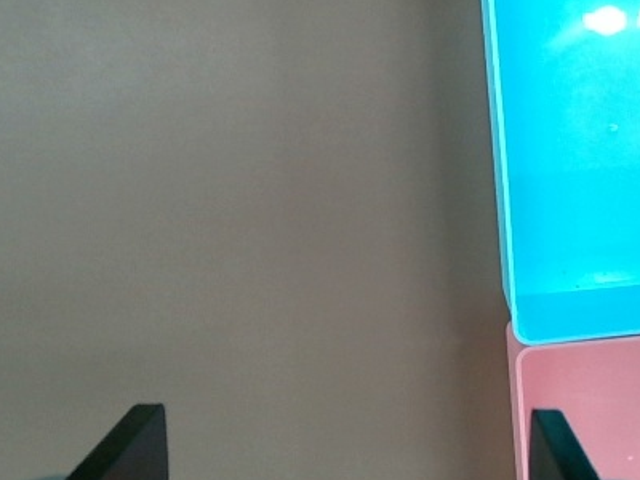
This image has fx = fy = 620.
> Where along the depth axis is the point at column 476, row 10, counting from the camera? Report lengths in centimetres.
53.0
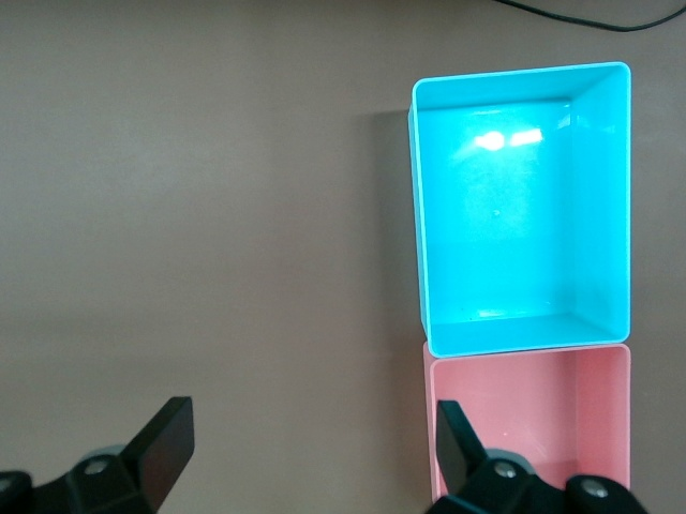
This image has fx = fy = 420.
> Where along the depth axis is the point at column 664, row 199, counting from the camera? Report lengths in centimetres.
56.4
